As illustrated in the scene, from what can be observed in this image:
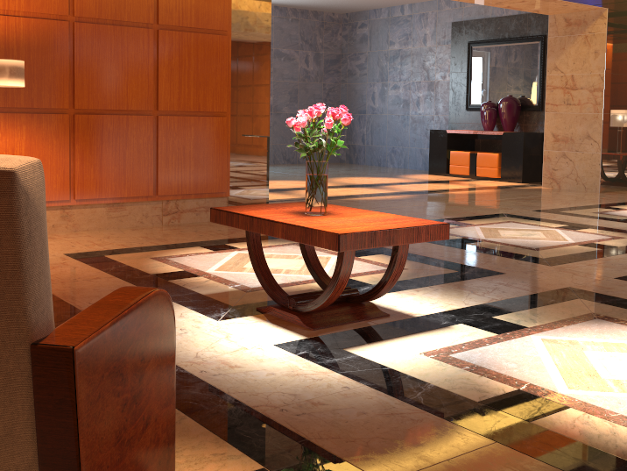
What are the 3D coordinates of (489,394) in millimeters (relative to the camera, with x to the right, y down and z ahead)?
(682, 610, 3061)

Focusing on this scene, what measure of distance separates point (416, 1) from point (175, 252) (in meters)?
11.3

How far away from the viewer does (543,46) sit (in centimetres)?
1339

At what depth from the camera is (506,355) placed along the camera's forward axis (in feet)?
11.7

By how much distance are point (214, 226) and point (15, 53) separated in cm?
235

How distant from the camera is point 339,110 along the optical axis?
161 inches

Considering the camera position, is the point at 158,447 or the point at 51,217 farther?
the point at 51,217

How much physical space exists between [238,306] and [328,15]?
1425cm

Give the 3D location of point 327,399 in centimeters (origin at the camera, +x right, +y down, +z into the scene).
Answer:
(5, 61, 297)

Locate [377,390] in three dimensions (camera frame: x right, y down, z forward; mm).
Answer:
(250, 600, 3077)

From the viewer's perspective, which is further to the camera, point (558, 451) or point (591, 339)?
point (591, 339)

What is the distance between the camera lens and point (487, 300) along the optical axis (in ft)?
15.1

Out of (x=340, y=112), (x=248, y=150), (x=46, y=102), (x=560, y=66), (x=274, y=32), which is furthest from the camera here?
(x=274, y=32)

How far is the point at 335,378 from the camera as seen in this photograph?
10.5 ft

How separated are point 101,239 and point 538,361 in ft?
13.8

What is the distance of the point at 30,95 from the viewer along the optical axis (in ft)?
21.3

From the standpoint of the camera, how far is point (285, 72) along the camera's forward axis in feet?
55.8

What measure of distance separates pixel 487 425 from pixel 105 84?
520 cm

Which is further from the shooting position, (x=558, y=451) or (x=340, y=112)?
(x=340, y=112)

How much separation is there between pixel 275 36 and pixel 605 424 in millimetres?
14913

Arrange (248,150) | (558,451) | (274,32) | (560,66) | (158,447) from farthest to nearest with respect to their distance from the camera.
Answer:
(274,32) > (560,66) > (248,150) > (558,451) > (158,447)

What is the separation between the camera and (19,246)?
5.25ft

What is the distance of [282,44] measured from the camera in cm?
1684
